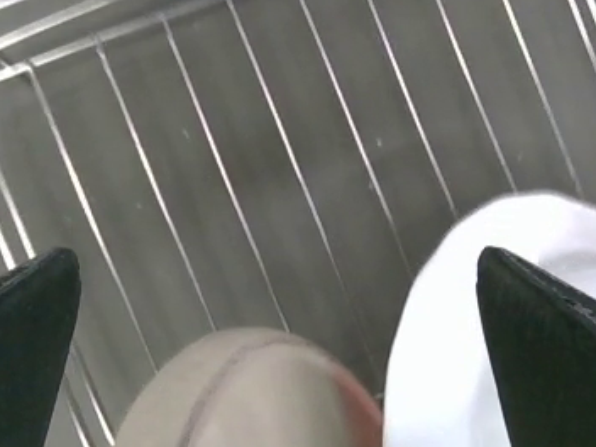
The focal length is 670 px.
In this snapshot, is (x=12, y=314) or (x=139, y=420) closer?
(x=12, y=314)

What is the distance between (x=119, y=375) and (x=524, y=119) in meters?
0.232

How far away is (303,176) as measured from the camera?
12.48 inches

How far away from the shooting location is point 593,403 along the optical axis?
96mm

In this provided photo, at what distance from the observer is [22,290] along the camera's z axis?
11.8cm

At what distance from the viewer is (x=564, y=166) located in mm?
335

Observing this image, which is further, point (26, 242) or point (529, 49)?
point (529, 49)

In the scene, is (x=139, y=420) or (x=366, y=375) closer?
(x=139, y=420)

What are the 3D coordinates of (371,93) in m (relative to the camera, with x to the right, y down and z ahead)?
(0.036, -0.063, 0.319)

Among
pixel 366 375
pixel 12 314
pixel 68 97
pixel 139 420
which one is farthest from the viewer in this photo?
pixel 366 375

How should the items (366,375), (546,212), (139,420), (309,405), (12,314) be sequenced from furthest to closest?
(366,375), (546,212), (309,405), (139,420), (12,314)

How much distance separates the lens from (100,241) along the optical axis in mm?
306

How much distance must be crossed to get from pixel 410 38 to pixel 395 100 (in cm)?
3.2

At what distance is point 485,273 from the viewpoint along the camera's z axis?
148 millimetres

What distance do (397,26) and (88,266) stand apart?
186 mm

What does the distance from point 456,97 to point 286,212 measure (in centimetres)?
10.1

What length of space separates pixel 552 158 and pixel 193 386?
22.0 cm

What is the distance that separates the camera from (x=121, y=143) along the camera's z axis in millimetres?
305

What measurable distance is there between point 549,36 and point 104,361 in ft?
0.884

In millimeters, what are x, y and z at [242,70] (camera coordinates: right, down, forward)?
(-26, -73, 310)

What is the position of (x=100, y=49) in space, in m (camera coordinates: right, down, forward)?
(-0.091, -0.080, 0.300)

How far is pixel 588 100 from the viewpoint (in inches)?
13.20

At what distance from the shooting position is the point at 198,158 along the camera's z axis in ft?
1.016
